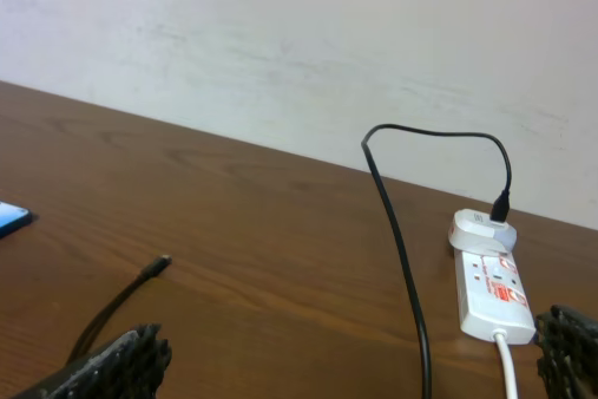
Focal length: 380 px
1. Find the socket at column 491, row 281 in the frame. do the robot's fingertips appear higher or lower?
lower
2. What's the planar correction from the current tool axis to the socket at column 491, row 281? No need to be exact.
0.15 m to the right, then 0.15 m down
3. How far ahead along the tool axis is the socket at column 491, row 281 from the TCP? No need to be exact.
0.25 m
